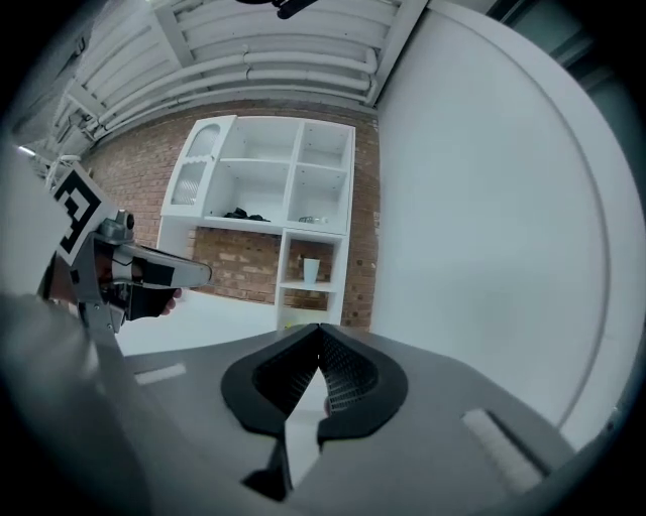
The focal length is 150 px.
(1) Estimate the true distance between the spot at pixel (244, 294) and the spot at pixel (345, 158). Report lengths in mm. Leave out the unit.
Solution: 1062
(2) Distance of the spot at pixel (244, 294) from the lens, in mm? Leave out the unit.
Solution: 926
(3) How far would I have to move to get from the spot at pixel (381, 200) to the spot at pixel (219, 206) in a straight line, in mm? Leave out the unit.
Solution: 1078
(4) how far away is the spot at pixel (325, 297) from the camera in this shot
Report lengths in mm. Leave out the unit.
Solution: 980
